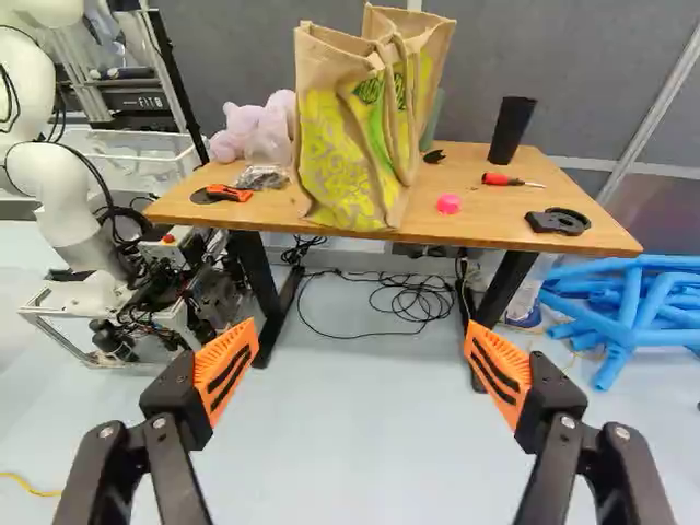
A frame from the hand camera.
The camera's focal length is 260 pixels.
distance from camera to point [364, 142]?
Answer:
around 44.2 cm
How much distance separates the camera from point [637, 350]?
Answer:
around 112.8 cm
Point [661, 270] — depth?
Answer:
around 115.8 cm
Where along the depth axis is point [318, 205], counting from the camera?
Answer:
around 50.6 cm
